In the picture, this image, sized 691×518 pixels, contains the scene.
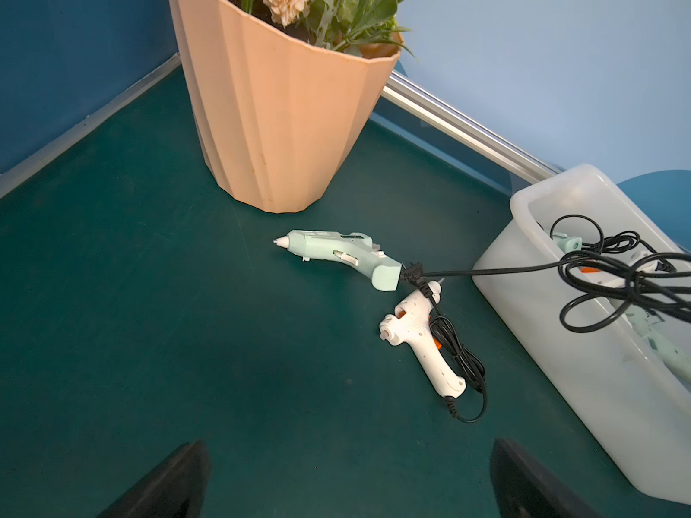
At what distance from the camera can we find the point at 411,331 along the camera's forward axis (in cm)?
30.1

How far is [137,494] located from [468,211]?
1.613ft

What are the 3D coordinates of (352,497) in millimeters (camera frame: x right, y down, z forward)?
(6, 182, 224)

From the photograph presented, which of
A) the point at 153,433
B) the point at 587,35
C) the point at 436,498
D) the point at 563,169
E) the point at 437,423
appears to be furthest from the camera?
the point at 563,169

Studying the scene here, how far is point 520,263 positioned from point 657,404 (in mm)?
174

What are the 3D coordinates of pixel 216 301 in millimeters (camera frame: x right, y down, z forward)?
(-119, 38, 270)

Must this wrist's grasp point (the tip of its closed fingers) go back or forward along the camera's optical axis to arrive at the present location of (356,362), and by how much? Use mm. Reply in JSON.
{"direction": "forward", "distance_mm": 192}

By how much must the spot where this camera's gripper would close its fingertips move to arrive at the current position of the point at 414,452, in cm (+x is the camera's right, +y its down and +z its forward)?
(6.2, 11.1, 16.6)

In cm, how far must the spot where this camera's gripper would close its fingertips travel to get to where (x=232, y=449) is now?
17.3

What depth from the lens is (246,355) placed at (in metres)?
0.25

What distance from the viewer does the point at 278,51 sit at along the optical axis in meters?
0.20

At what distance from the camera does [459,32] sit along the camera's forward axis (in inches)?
17.49

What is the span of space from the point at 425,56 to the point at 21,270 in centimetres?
54.2

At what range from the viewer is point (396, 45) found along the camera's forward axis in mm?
244

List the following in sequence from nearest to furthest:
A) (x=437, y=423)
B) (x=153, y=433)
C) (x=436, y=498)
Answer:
(x=153, y=433)
(x=436, y=498)
(x=437, y=423)

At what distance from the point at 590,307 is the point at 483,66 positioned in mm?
374

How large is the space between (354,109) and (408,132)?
0.32 meters

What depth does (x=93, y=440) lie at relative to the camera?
19.6cm

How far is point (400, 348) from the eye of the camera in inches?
12.07

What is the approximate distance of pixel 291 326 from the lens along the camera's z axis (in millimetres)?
280

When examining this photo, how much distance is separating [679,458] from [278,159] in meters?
0.47

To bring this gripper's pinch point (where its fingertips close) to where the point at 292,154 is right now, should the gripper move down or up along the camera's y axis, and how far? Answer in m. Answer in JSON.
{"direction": "up", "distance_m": 0.143}

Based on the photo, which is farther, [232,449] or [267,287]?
[267,287]

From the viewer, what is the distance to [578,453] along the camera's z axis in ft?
1.03

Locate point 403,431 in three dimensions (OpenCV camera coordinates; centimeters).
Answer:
(5.5, 15.3, 26.4)

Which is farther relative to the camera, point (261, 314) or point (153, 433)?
point (261, 314)

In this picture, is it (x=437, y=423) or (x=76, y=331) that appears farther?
(x=437, y=423)
